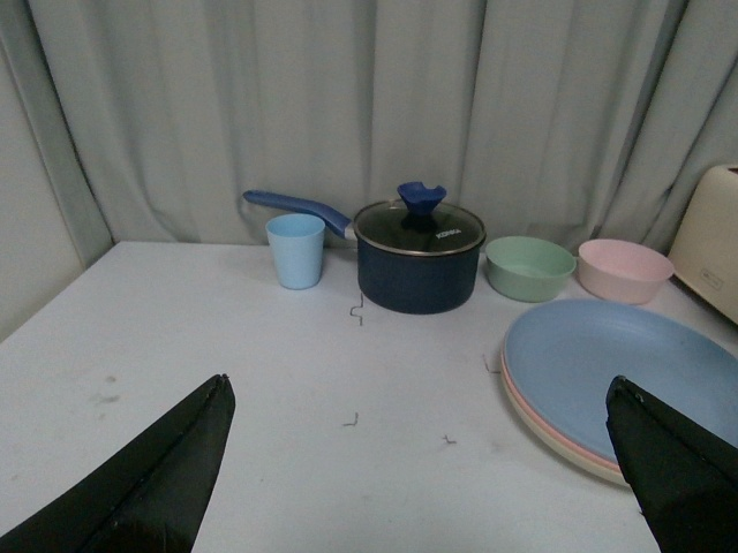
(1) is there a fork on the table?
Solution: No, there's no fork in view.
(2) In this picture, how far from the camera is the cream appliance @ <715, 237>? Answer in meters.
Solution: 0.575 m
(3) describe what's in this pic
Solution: A white table in front of grey curtains holds a light blue cup, a dark blue pot with a lid, green and pink bowls, a stack of plates with a blue one on top, and part of a cream appliance at the right, with two black gripper fingers in the foreground.
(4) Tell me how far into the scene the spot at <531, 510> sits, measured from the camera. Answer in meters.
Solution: 0.354 m
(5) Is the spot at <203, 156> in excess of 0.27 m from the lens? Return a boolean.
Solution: true
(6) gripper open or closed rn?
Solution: Open, jaws wide apart.
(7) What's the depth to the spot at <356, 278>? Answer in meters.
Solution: 0.653 m
